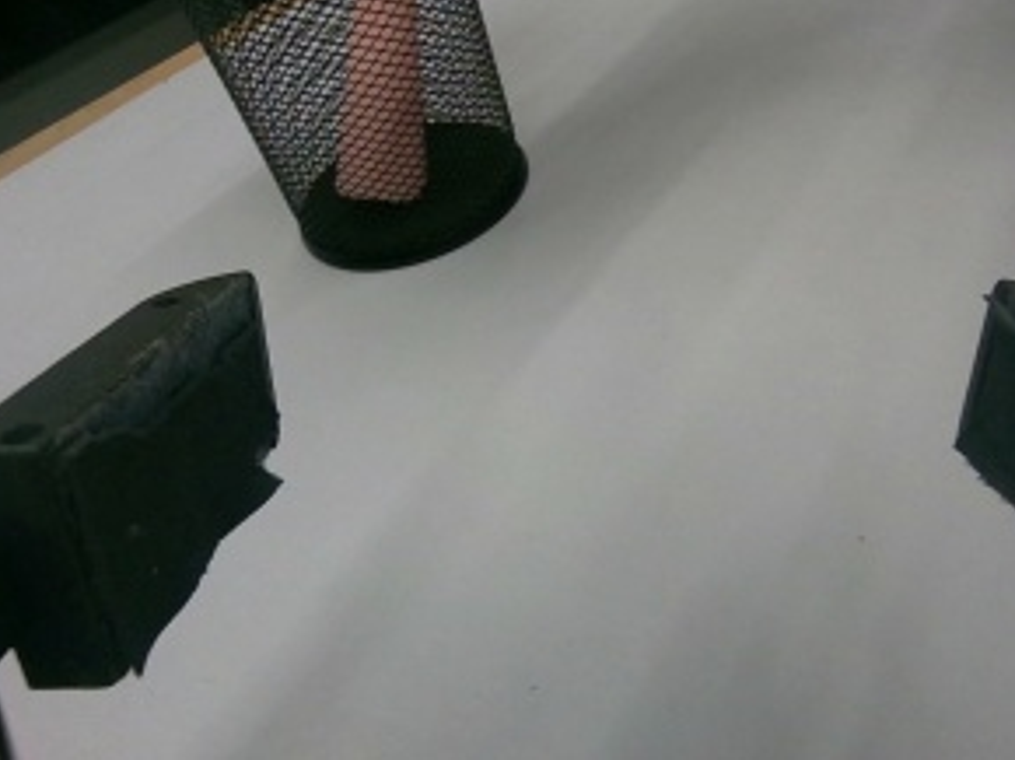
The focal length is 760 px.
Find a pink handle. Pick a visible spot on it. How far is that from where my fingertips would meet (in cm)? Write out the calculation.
Where the fingertips would meet: pixel (631, 353), depth ≈ 11.2 cm
Pink handle: pixel (386, 68), depth ≈ 21.7 cm
Ahead = object depth - fingertip depth = 21.7 - 11.2 = 10.5 cm
Right of the fingertips ≈ -6.1 cm
Down from the fingertips ≈ -8.0 cm
Straight-line distance = √(ahead² + right² + down²) = √(10.5² + (-6.1)² + (-8.0)²) = 14.5 cm
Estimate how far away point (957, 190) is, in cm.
21.7
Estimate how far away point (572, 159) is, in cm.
27.1
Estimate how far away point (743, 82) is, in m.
0.29
